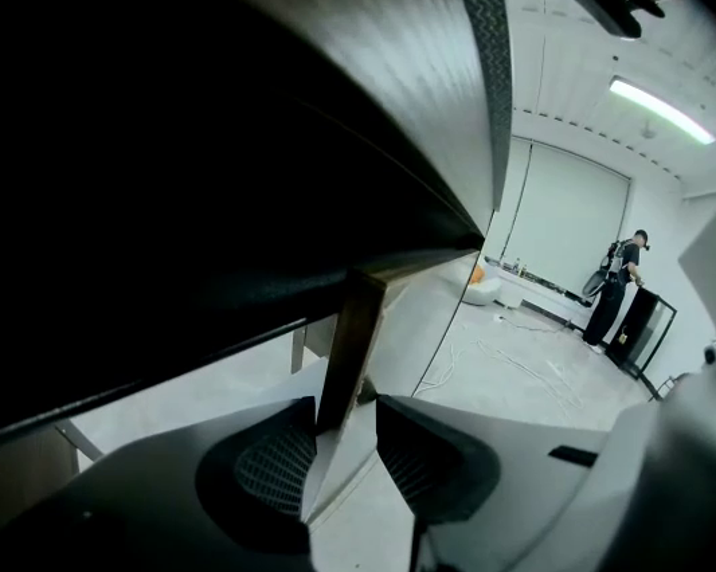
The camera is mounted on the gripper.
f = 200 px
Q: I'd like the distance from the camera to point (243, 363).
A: 0.79 m
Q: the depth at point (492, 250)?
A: 3.08 m
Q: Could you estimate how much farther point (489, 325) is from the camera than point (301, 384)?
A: 1.22 m
